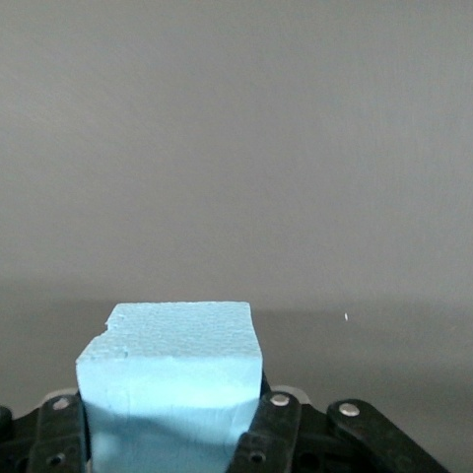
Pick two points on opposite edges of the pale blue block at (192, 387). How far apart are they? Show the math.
Actual size ≈ 5.4 cm
Opposite edges: (79, 387), (259, 387)
Size in pixels = 259 - 79 = 180 px
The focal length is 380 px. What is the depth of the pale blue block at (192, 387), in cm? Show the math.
Distance from the camera = focal length × actual size / size in pixels = 380 × 5.4 / 180 = 11.4 cm
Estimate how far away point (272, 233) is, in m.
0.26
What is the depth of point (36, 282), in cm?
26.4
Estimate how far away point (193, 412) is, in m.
0.12
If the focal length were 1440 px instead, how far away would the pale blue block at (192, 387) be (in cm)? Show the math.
Distance from the camera = focal length × actual size / size in pixels = 1440 × 5.4 / 180 = 43.2 cm
